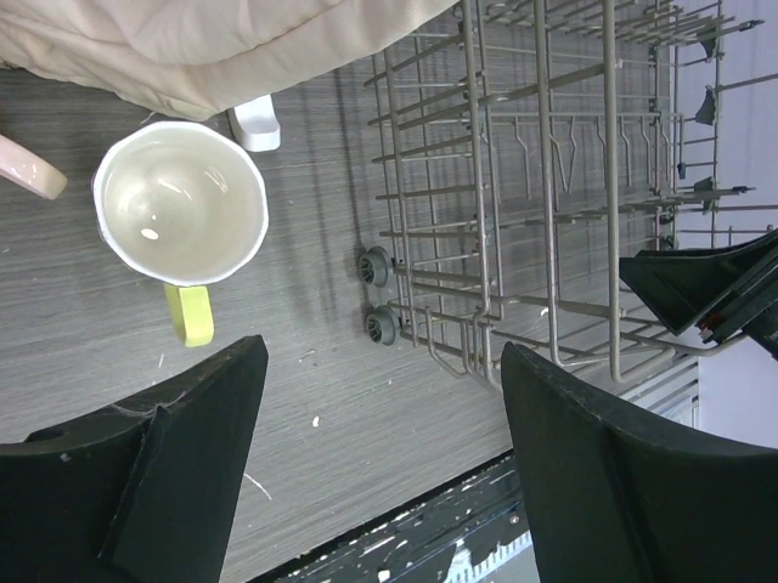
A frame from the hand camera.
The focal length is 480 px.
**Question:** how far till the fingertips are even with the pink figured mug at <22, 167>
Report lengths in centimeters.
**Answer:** It's 10.9 cm.

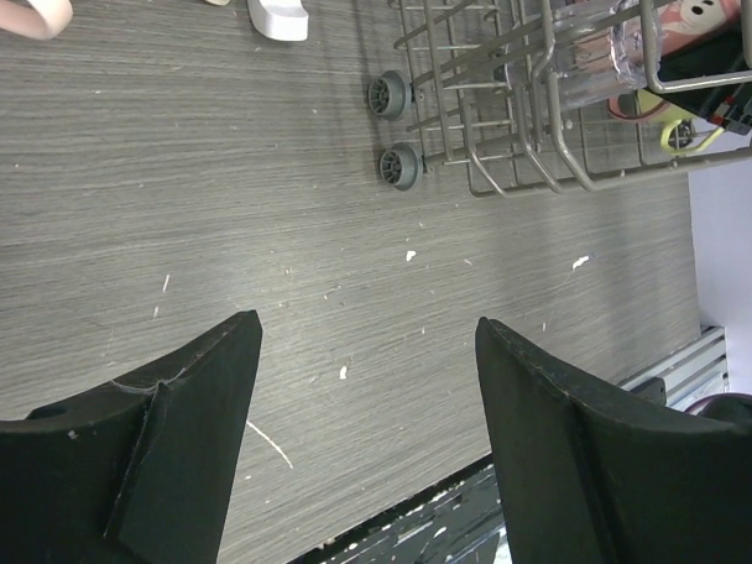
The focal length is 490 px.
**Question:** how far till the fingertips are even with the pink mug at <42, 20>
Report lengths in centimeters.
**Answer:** It's 11.8 cm.

